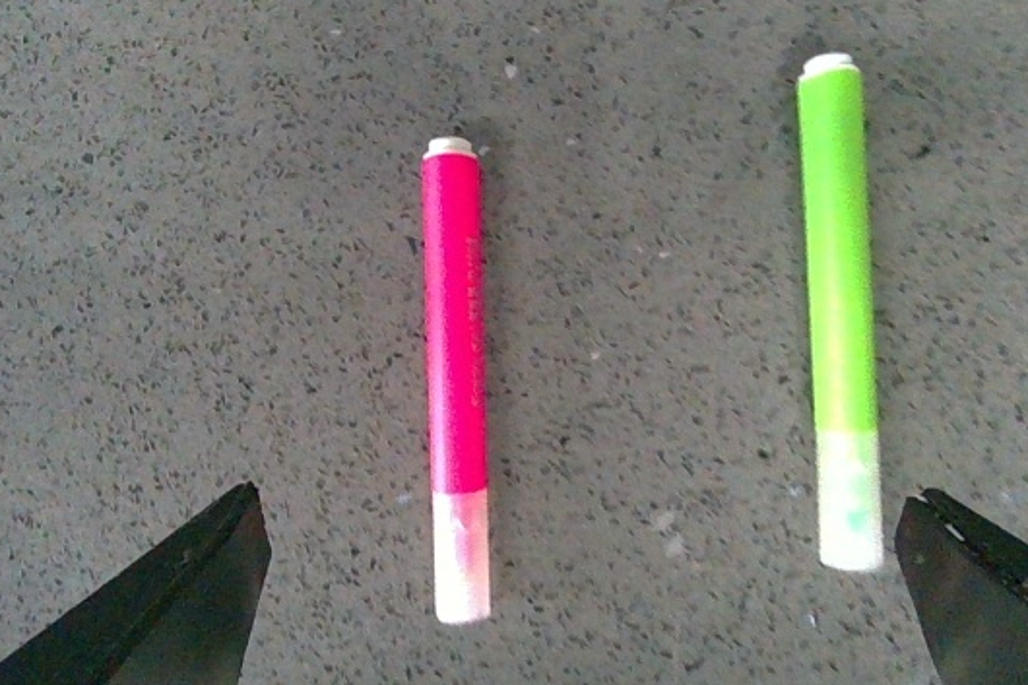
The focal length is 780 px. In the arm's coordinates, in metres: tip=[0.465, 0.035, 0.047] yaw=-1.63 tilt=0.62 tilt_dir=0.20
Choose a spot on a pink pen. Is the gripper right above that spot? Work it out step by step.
Pink pen: pixel (450, 163)
Where the gripper would land: (606, 448)
Error right in the picture ~ -0.041 m
Error up in the picture ~ 0.077 m
Picture right, in the arm's axes = (cos(yaw), sin(yaw)) = (cos(-1.63), sin(-1.63)) = (-0.059, -0.998)
Picture up, in the arm's axes = (-sin(yaw), cos(yaw)) = (0.998, -0.059)
Move = error right * picture right + error up * picture up = -0.041 * (-0.059, -0.998) + 0.077 * (0.998, -0.059) = (0.079, 0.036) m
Target = tip + move = (0.465, 0.035) + (0.079, 0.036) = (0.544, 0.071) m
Length of the move = sqrt(0.079**2 + 0.036**2) = 0.087 m
Lined up (within 0.02 m)? 0.087 >= 0.02, so no
